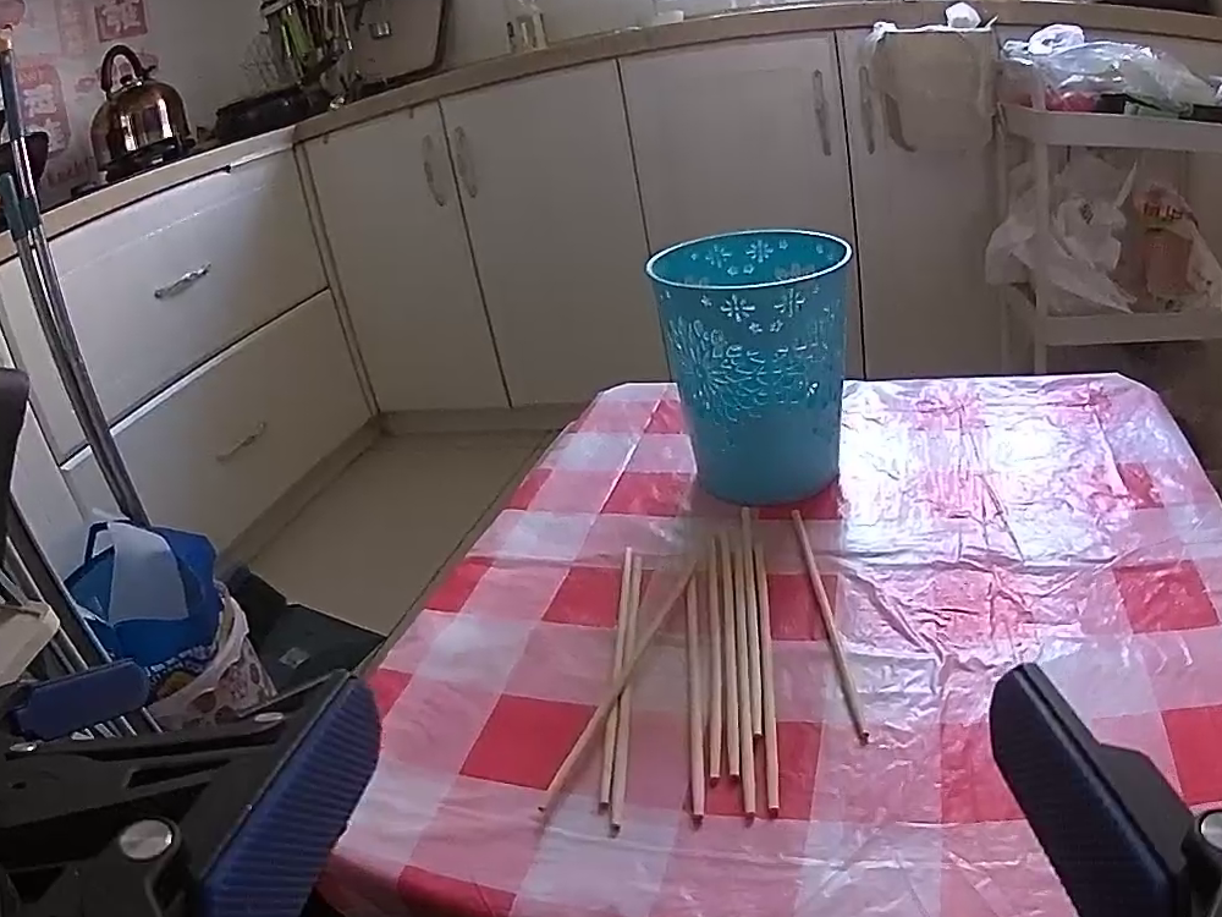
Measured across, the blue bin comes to 11 centimetres.
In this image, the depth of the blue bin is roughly 42 centimetres.
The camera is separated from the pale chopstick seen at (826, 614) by 40 centimetres.
